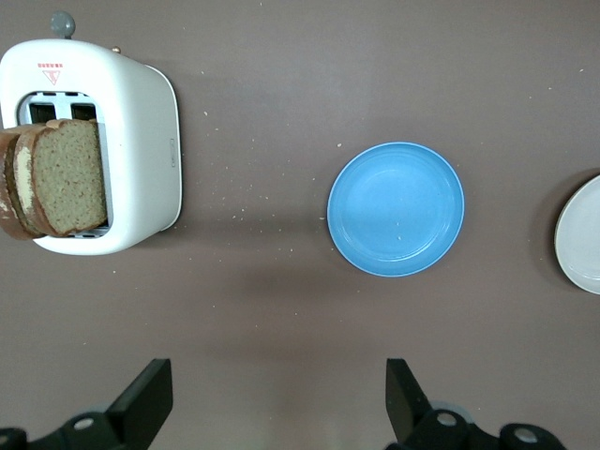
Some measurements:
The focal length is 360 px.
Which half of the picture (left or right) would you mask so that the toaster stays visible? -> Right.
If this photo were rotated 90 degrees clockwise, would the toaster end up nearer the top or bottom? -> Top.
